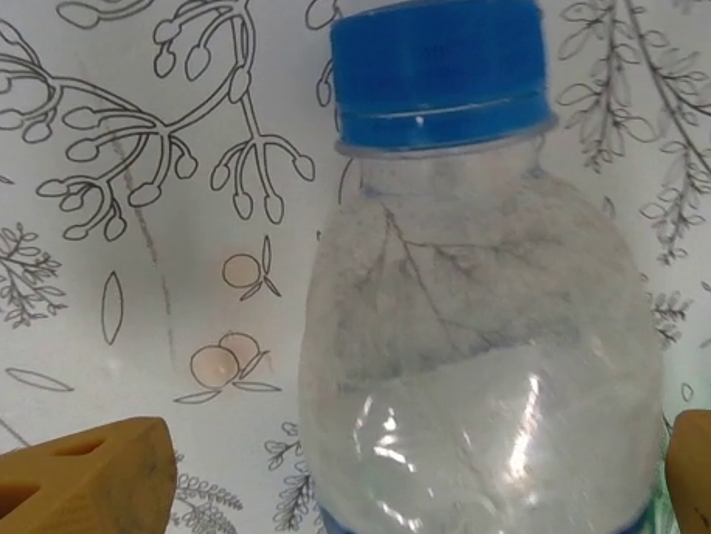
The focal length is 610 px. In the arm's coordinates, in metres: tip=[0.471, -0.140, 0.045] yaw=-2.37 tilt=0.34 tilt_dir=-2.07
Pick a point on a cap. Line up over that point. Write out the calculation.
Cap: pixel (443, 72)
Going straight down, the gripper lands at: (420, 443)
Gap right in the image ~ 0.003 m
Gap up in the image ~ 0.055 m
Image right, in the arm's axes = (cos(yaw), sin(yaw)) = (cos(-2.37), sin(-2.37)) = (-0.717, -0.697)
Image up, in the arm's axes = (-sin(yaw), cos(yaw)) = (0.697, -0.717)
Move = gap right * image right + gap up * image up = 0.003 * (-0.717, -0.697) + 0.055 * (0.697, -0.717) = (0.036, -0.042) m
New position = tip + move = (0.471, -0.140) + (0.036, -0.042) = (0.507, -0.182) m
Length of the move = sqrt(0.036**2 + (-0.042)**2) = 0.055 m
Lined up before the move (within 0.02 m)? 0.055 >= 0.02, so no
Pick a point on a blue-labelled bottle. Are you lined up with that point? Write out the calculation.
Blue-labelled bottle: pixel (482, 356)
Going straight down, the gripper lands at: (420, 443)
Gap right in the image ~ 0.006 m
Gap up in the image ~ 0.019 m
Image right, in the arm's axes = (cos(yaw), sin(yaw)) = (cos(-2.37), sin(-2.37)) = (-0.717, -0.697)
Image up, in the arm's axes = (-sin(yaw), cos(yaw)) = (0.697, -0.717)
Move = gap right * image right + gap up * image up = 0.006 * (-0.717, -0.697) + 0.019 * (0.697, -0.717) = (0.009, -0.018) m
New position = tip + move = (0.471, -0.140) + (0.009, -0.018) = (0.480, -0.158) m
Length of the move = sqrt(0.009**2 + (-0.018)**2) = 0.02012 m
Lined up (within 0.02 m)? 0.02012 >= 0.02, so no
